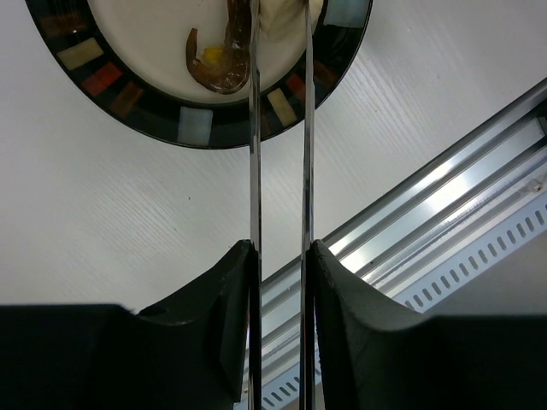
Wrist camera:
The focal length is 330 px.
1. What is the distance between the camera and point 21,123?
0.251 meters
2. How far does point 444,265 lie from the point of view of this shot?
0.331 meters
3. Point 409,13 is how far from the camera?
0.254 meters
